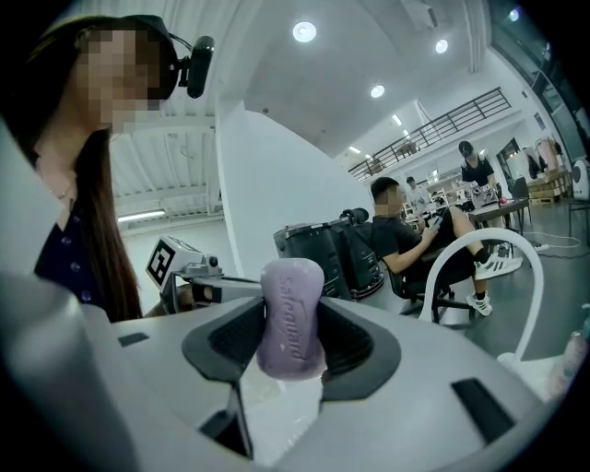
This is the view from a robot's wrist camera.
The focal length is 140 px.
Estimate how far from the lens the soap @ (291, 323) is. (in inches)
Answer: 3.4 inches
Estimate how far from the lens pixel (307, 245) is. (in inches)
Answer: 47.6 inches
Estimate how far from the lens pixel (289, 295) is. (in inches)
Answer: 3.6 inches
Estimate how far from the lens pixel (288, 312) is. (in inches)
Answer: 3.5 inches
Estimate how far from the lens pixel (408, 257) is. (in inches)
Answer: 27.9 inches
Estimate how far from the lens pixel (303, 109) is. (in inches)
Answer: 156.7 inches
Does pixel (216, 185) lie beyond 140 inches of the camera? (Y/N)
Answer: N
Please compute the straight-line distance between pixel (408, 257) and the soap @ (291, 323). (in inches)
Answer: 37.5 inches
